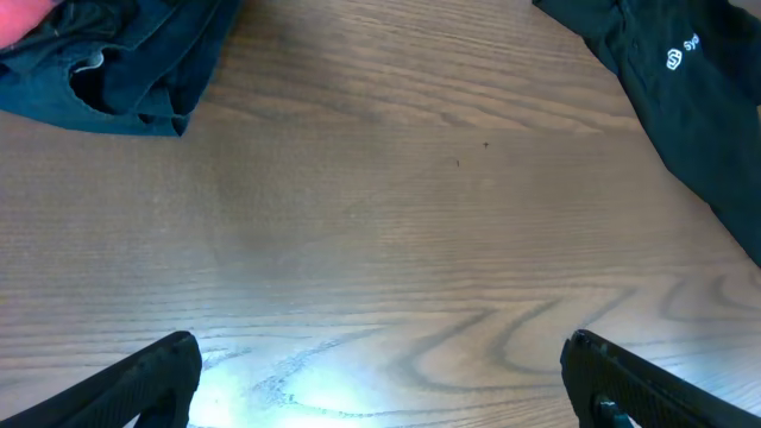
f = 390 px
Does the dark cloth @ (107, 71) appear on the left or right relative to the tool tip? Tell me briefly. Left, as far as I can tell.
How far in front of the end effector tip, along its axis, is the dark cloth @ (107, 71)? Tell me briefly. 16.1 cm forward.
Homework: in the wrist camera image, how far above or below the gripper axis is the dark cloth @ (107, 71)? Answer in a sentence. Shift 4.9 cm up to line up.
